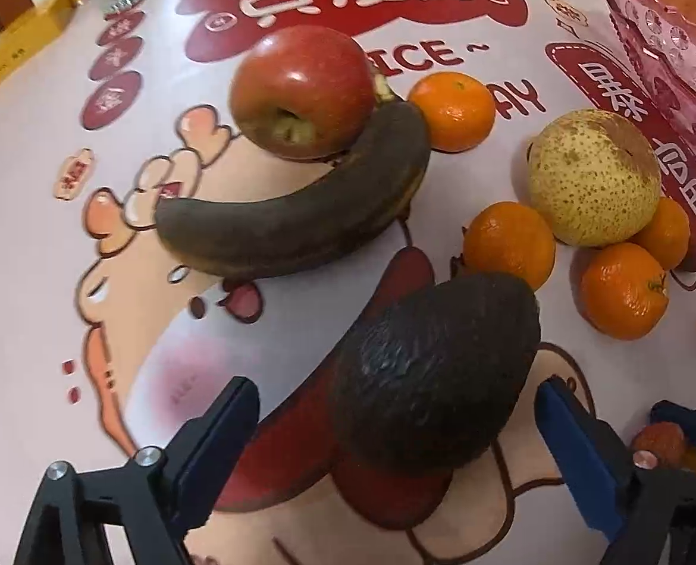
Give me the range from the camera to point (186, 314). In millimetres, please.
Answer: 150 mm
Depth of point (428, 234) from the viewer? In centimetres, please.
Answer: 16.2 cm
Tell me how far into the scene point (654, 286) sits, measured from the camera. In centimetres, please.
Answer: 11.4 cm
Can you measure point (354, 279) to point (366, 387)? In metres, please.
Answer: 0.067 m
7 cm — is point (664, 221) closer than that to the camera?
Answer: no
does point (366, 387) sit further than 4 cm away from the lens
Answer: yes
